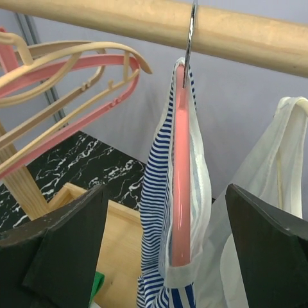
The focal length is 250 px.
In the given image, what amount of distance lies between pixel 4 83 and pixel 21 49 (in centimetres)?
3.8

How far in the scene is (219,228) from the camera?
16.63 inches

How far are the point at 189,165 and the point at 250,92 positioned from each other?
13.61 inches

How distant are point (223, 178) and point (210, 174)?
3.7cm

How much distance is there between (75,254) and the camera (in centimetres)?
10.0

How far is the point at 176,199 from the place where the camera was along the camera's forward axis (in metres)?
0.163

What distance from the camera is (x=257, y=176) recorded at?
12.91 inches

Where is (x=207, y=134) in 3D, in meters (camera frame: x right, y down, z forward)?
(0.126, -0.046, 0.591)

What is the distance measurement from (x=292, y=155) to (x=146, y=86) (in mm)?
413

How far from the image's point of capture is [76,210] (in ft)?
0.337

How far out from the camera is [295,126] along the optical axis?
0.879 feet

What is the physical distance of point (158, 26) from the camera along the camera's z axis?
0.164 meters

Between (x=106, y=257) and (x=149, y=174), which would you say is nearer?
(x=149, y=174)

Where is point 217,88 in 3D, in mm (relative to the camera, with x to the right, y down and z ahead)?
(128, -130, 496)

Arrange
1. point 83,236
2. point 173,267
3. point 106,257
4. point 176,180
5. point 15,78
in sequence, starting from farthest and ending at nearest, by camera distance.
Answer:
1. point 106,257
2. point 15,78
3. point 176,180
4. point 173,267
5. point 83,236

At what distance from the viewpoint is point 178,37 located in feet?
0.531

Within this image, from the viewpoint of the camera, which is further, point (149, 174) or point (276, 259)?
point (149, 174)

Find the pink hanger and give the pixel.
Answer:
[180, 174]
